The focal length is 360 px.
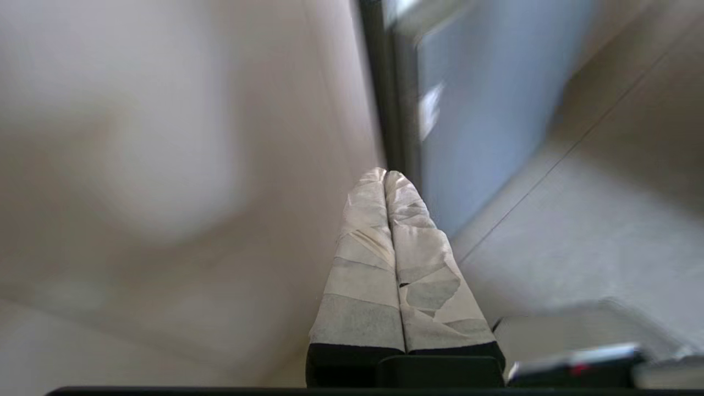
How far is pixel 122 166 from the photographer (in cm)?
38.8

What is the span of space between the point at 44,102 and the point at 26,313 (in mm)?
259

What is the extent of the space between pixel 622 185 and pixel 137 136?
4.376ft

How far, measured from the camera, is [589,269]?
1.040 m

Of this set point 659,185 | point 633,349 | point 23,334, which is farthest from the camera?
point 659,185

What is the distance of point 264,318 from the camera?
0.794 m

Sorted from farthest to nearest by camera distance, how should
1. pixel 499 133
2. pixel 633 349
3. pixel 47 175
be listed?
pixel 499 133, pixel 633 349, pixel 47 175

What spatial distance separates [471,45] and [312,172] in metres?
0.325

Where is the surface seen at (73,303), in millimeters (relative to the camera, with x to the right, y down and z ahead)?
(-342, 127, 447)

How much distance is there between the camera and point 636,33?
1.431 meters

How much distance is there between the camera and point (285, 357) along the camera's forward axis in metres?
1.011

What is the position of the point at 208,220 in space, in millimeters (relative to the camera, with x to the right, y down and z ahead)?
(-203, 29, 518)

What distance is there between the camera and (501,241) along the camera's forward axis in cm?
112.8

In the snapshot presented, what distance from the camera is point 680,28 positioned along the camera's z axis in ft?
4.606

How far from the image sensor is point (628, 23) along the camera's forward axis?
4.784 feet

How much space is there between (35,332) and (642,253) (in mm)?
1359

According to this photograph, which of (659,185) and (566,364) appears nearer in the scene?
(566,364)

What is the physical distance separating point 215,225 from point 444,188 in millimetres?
519

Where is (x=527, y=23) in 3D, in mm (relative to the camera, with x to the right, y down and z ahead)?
(319, -319, 651)

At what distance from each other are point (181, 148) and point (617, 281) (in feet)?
3.784

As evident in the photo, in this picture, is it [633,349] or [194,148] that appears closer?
[194,148]

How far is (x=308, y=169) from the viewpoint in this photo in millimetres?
604

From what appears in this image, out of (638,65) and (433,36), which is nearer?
(433,36)
